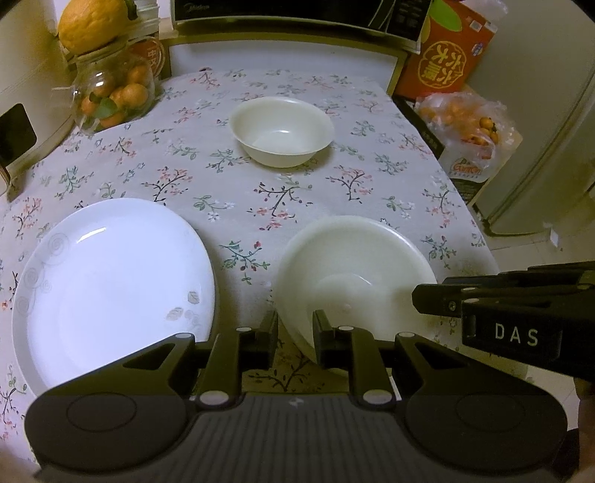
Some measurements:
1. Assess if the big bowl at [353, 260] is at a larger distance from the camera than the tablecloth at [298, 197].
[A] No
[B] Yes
[A]
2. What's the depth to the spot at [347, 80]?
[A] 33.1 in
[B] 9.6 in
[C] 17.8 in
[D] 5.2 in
[C]
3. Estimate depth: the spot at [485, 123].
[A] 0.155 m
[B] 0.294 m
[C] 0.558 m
[C]
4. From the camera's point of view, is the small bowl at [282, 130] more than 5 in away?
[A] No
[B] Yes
[B]
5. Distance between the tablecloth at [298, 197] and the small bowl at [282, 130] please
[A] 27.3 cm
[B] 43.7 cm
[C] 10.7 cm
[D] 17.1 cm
[C]
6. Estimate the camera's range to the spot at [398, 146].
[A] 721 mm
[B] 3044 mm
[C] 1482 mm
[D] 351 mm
[D]
